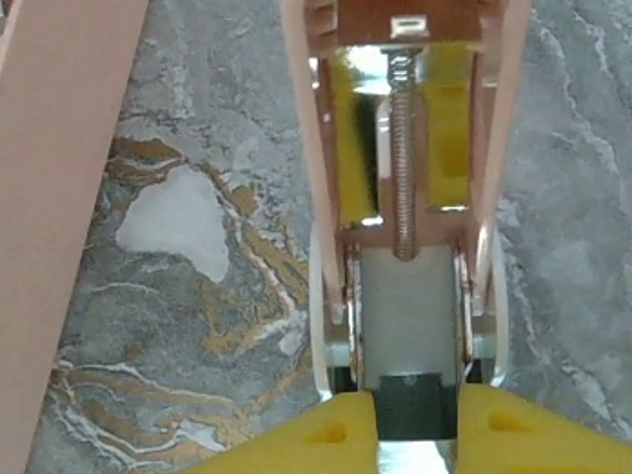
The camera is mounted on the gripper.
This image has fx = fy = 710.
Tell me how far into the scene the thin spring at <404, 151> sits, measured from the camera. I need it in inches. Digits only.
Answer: 3.1
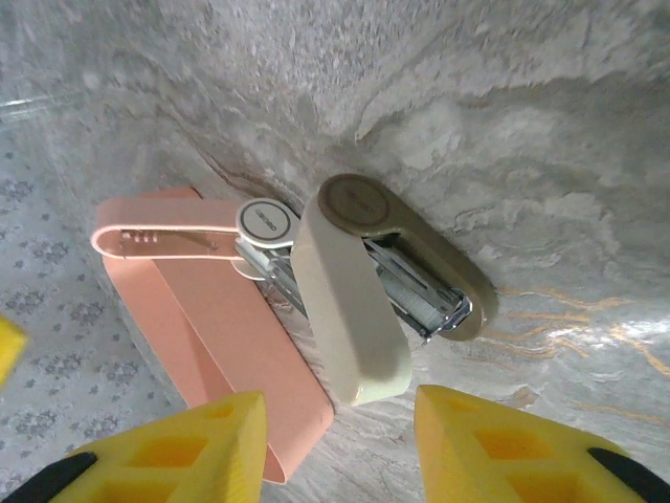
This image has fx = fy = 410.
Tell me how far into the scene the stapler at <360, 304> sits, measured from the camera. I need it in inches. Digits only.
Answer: 4.1
